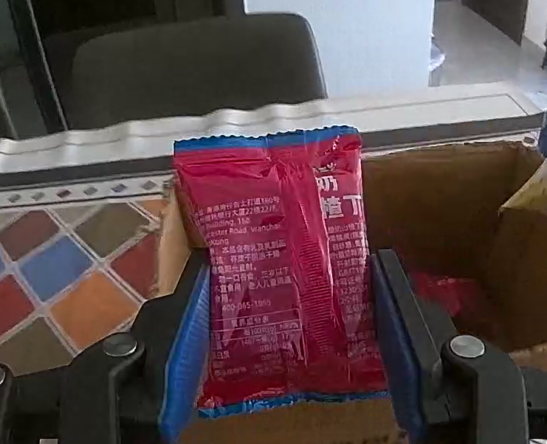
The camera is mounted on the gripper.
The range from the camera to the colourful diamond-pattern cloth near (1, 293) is 39.3 cm.
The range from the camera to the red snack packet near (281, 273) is 10.8 cm.
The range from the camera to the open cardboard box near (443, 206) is 28.6 cm.
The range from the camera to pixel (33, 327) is 36.4 cm.
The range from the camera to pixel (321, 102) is 61.0 cm.
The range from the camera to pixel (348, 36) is 129.3 cm.
